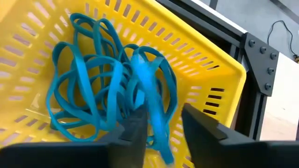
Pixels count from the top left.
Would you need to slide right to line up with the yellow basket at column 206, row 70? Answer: Yes
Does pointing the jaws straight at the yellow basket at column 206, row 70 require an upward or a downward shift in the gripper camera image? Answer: up
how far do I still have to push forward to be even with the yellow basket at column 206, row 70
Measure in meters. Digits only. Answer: 0.040
